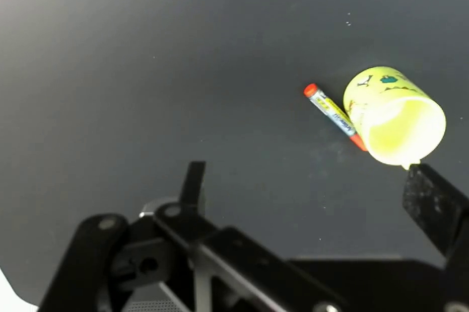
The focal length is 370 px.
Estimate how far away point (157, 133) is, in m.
0.508
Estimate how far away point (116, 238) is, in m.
0.101
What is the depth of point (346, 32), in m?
0.445
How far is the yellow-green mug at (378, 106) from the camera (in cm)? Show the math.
Real size: about 12.4 cm
Endpoints: (350, 82), (430, 152)
Size in pixels = sqrt((430 - 350)^2 + (152 - 82)^2) = 106 px
Depth = focal length * real size / size in pixels = 370 * 12.4 / 106 = 43.3 cm
